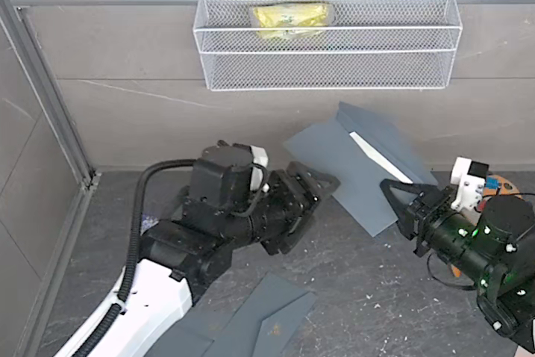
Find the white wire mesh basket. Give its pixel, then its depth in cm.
(380, 46), 89.9 cm
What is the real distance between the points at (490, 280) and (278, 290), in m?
0.473
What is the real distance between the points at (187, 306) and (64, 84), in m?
0.772
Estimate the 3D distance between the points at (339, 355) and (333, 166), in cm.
35.3
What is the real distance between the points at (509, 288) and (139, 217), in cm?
43.6
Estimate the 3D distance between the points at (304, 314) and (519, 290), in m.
0.459
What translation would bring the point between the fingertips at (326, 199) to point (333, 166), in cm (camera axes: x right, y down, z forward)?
1.1, -5.0, 3.4
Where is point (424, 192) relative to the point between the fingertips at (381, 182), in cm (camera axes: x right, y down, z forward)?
5.3, 1.5, -4.1
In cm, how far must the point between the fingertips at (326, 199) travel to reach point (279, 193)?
10.4
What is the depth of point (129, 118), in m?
1.144
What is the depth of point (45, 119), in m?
1.114
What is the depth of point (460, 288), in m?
0.695
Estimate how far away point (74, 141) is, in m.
1.186
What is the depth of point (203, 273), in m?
0.547
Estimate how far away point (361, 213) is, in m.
0.742
